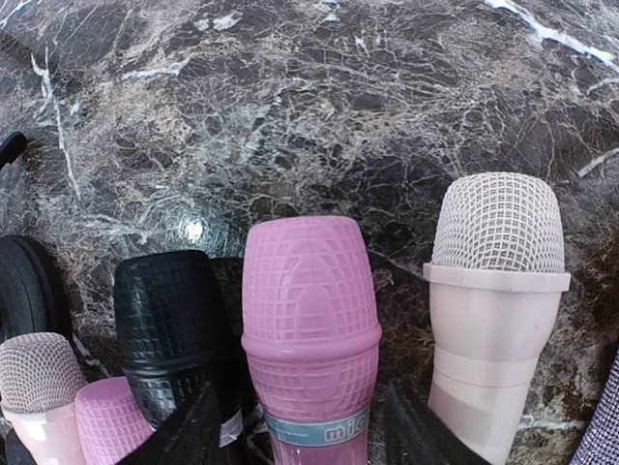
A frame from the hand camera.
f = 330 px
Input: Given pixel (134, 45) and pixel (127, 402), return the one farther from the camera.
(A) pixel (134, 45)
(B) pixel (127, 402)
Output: A
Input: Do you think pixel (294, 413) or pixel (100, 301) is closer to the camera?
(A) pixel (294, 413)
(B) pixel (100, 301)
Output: A
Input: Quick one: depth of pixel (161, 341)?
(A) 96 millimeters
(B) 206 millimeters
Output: A
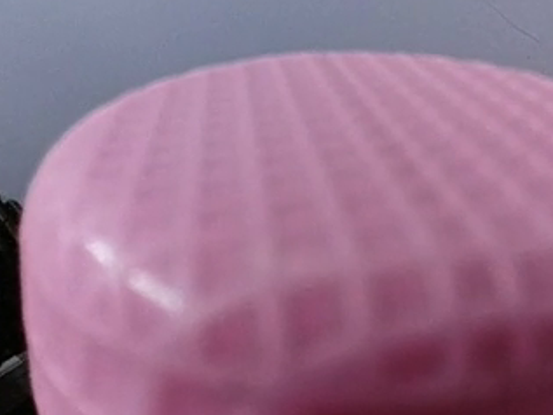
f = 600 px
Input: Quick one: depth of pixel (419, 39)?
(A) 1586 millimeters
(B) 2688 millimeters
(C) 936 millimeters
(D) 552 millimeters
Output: D
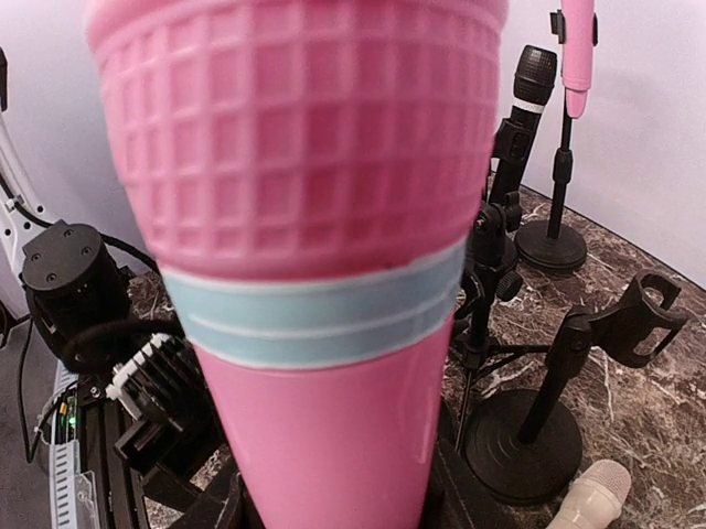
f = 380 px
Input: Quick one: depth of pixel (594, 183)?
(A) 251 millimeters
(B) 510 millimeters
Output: B
